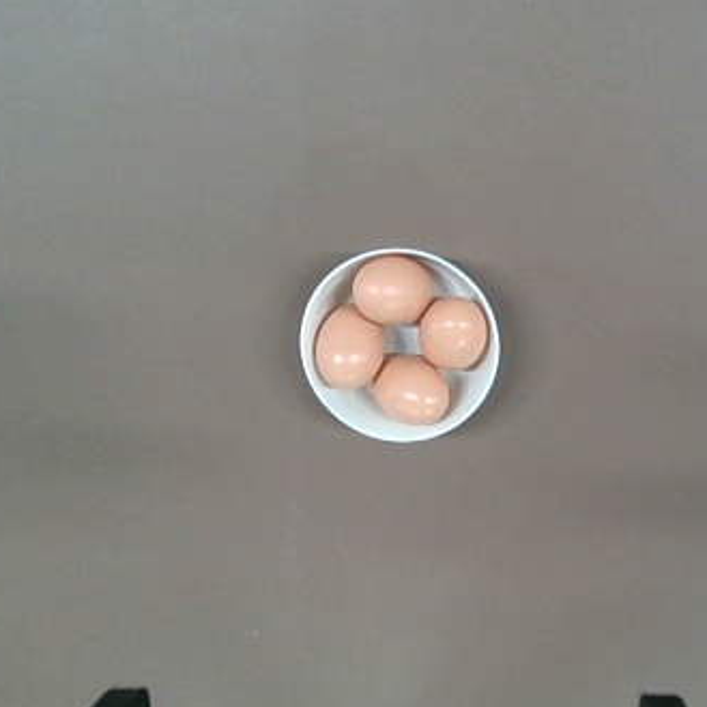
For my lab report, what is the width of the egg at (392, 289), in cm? For the egg at (392, 289), the width is 4.7 cm.
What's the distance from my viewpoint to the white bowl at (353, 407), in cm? In this image, the depth of the white bowl at (353, 407) is roughly 51.5 cm.
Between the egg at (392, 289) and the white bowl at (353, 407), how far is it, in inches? The real-world distance between the white bowl at (353, 407) and the egg at (392, 289) is approximately 3.2 in.
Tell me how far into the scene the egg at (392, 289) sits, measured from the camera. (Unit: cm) The distance from the camera to the egg at (392, 289) is 47.9 cm.
